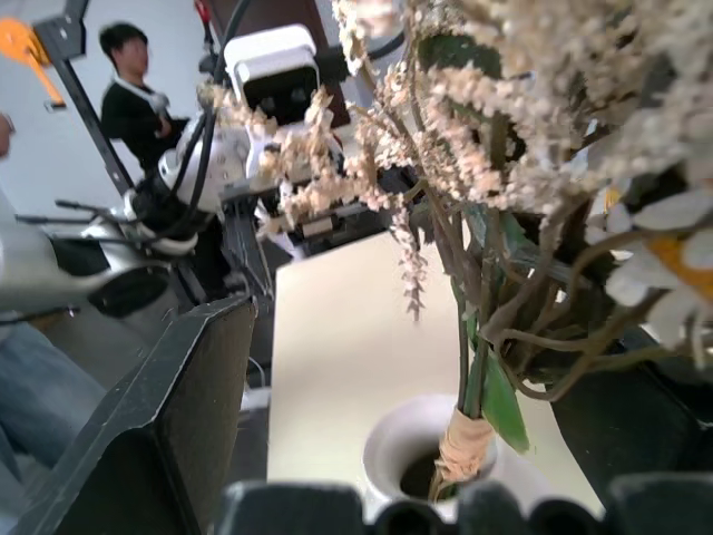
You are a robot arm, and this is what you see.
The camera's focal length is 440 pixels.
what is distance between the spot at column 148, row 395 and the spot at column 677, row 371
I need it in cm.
7.7 centimeters
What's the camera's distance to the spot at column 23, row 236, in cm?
30.0 centimeters
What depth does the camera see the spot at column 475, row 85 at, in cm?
6.3 centimeters
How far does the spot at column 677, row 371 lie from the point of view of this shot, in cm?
6.6 centimeters
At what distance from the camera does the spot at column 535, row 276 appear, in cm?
7.4 centimeters
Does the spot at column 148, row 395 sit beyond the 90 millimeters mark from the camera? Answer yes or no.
no
